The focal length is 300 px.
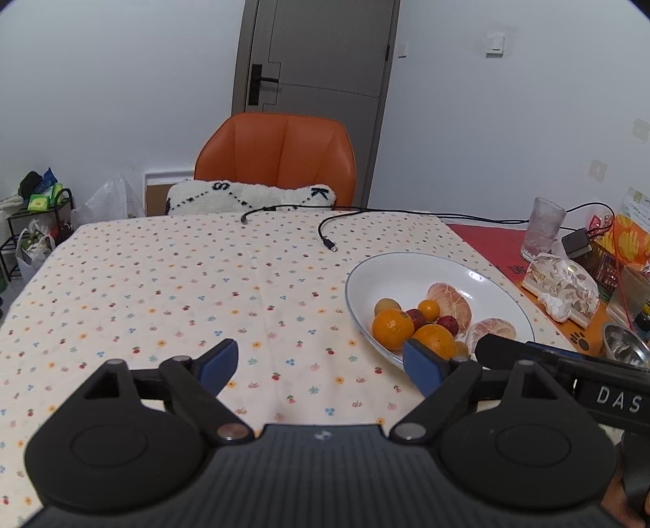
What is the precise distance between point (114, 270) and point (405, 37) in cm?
176.5

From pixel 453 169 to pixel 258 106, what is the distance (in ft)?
3.378

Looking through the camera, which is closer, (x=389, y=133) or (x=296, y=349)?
(x=296, y=349)

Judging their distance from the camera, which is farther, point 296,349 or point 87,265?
point 87,265

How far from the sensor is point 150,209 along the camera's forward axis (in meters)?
1.417

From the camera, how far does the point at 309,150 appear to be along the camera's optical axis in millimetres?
829

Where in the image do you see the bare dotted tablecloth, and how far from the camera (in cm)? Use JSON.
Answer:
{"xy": [162, 292], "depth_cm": 29.8}

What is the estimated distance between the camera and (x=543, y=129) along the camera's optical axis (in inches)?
27.31

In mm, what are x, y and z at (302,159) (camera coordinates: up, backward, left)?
(328, -840, 60)

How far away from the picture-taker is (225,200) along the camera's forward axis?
0.746m

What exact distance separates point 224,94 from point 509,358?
5.460 feet

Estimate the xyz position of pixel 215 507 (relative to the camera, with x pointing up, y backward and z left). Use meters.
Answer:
(-0.039, -0.036, 0.018)

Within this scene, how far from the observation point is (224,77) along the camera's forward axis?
1.278 metres

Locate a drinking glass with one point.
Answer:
(542, 229)

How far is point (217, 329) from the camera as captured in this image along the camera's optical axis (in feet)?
0.871

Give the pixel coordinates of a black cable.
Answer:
(329, 243)

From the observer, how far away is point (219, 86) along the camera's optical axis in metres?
1.296

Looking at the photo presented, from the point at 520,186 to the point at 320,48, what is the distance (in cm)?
123.7

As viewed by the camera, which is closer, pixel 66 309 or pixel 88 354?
pixel 88 354

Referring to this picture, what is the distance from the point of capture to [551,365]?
0.094 m
